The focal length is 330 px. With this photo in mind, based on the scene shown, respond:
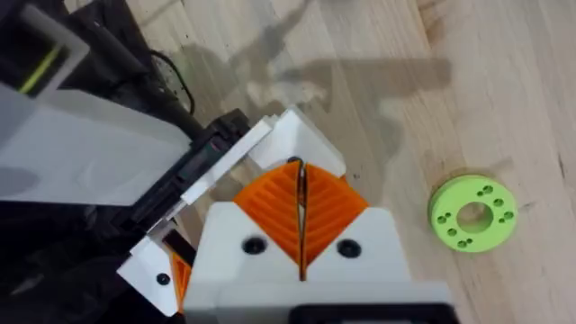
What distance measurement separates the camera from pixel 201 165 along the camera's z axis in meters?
0.196

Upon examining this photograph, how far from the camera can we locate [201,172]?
19.8 centimetres

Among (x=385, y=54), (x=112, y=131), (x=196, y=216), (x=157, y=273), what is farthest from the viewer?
(x=196, y=216)

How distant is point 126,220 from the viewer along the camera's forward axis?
0.207 metres

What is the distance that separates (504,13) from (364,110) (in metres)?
0.160

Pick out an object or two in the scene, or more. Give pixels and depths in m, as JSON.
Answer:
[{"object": "lime-green disc", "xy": [472, 214], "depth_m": 0.365}]

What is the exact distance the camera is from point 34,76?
3.75 inches

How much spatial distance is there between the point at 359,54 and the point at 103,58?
0.788 feet

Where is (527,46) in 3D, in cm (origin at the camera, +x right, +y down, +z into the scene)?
(23.1, -10.9, 32.3)

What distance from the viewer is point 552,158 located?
0.344 meters

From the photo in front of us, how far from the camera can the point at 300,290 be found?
0.317 feet

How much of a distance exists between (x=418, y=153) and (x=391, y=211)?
0.073 meters

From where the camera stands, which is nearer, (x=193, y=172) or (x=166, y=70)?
(x=193, y=172)

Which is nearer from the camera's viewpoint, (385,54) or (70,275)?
(385,54)

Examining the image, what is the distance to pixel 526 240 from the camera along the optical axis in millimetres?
367

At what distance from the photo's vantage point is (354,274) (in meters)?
0.107

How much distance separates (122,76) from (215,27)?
0.599ft

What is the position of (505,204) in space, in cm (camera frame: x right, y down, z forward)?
(22.1, 4.9, 34.2)
